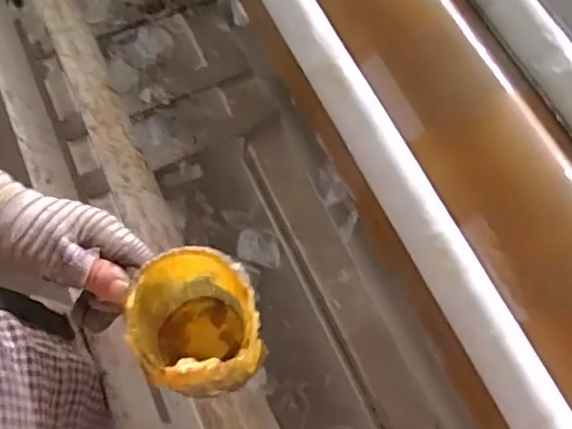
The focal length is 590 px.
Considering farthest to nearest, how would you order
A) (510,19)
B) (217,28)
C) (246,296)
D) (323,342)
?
(217,28) > (323,342) > (510,19) > (246,296)

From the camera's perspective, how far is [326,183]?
1350mm

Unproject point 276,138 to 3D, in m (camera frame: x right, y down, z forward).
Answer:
(-0.023, -0.180, 1.385)

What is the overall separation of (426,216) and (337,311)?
0.86 m

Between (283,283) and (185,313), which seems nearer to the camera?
(185,313)

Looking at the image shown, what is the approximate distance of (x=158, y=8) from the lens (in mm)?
1391

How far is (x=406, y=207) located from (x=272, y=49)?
39.26 inches

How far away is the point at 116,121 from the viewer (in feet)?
2.02

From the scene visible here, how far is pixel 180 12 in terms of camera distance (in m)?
1.41

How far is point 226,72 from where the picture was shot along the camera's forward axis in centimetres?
143.5

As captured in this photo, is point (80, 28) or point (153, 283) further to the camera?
point (80, 28)

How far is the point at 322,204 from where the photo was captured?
1.34m

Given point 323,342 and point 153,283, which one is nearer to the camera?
point 153,283

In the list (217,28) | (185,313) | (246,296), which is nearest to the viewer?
(246,296)

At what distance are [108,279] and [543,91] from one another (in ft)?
1.26

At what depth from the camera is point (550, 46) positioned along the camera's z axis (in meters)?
0.49

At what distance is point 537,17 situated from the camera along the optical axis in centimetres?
49.4

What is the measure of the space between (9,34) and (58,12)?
10.00 inches

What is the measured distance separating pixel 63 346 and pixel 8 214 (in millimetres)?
241

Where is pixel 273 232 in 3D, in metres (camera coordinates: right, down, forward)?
(-0.029, 0.042, 1.356)

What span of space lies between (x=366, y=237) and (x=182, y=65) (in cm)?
64.4

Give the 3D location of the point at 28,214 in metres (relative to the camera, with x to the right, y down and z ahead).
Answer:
(-0.171, 0.000, 0.388)

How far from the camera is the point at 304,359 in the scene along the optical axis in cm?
128.9
